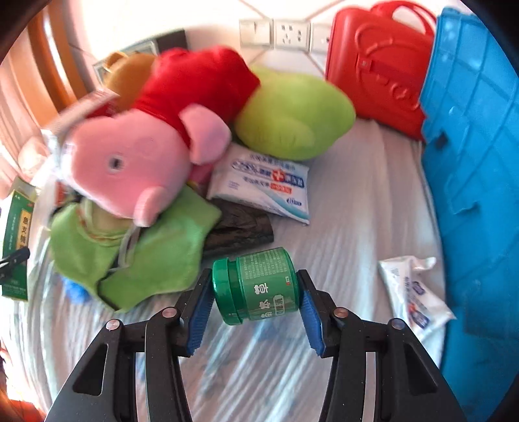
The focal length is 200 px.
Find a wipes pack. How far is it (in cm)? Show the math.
Location: (263, 182)
Endpoints: (214, 168), (307, 193)
Apparent size = sqrt((307 - 214)**2 + (193 - 168)**2) = 96 px
True size ~ 10.3 cm
Distance = focal length * true size / apparent size = 200 * 10.3 / 96 = 21.5 cm
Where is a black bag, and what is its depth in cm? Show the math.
Location: (240, 227)
Endpoints: (213, 228), (273, 238)
Apparent size = sqrt((273 - 213)**2 + (238 - 228)**2) = 61 px
True size ~ 5.7 cm
Distance = focal length * true size / apparent size = 200 * 5.7 / 61 = 18.7 cm
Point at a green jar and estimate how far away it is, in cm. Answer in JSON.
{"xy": [259, 286], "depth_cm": 10.0}
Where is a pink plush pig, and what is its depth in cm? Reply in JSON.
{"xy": [130, 169], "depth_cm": 12.6}
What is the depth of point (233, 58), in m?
0.144
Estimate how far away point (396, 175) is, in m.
0.239
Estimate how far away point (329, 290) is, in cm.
17.0
